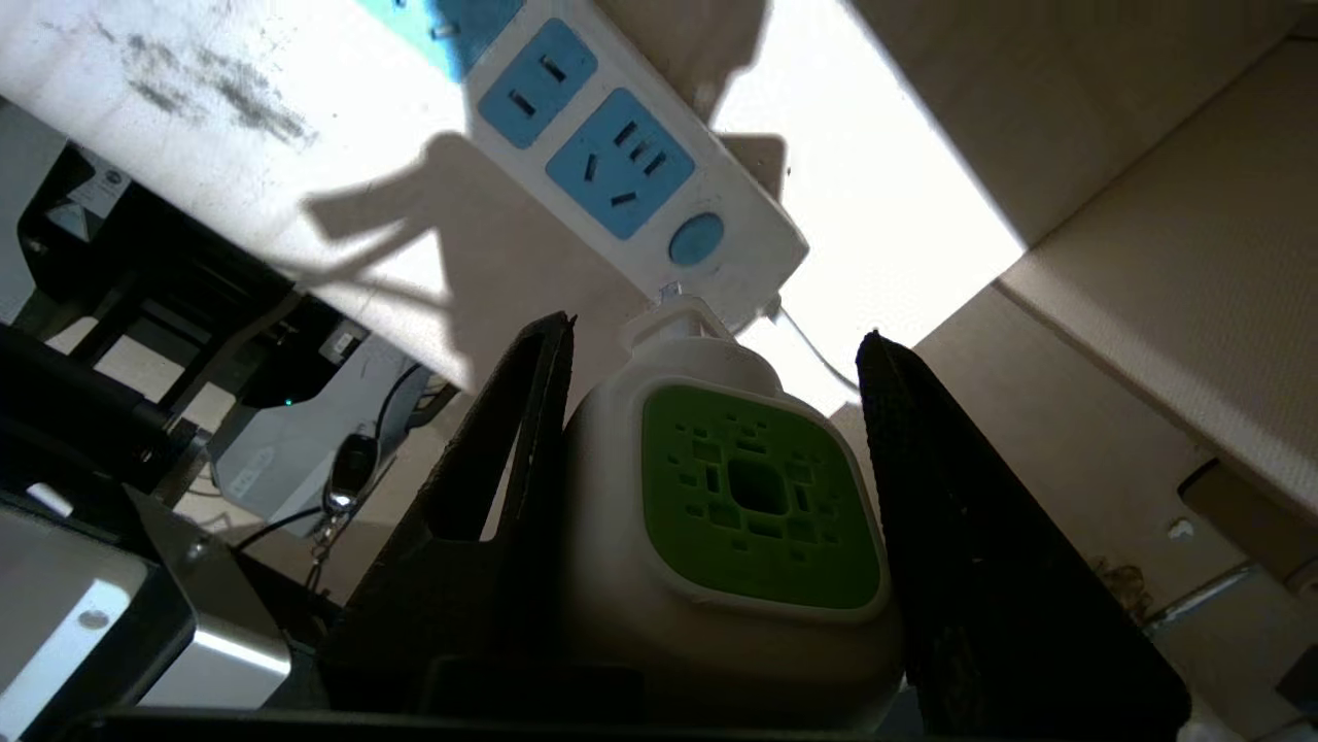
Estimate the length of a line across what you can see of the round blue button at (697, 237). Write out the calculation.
Real span ≈ 2.1 cm
Edge pixels: (673, 262), (718, 217)
Span in pixels = √((718 − 673)² + (262 − 217)²) = 64 px
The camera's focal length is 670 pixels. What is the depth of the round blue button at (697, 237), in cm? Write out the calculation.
Depth = focal length × real span / span in pixels = 670 × 2.1 / 64 = 22.0 cm
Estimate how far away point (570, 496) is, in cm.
8.9
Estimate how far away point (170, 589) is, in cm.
33.9
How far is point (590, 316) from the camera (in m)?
0.26
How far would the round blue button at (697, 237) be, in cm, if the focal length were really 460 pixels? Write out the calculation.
Depth = focal length × real span / span in pixels = 460 × 2.1 / 64 = 15.1 cm
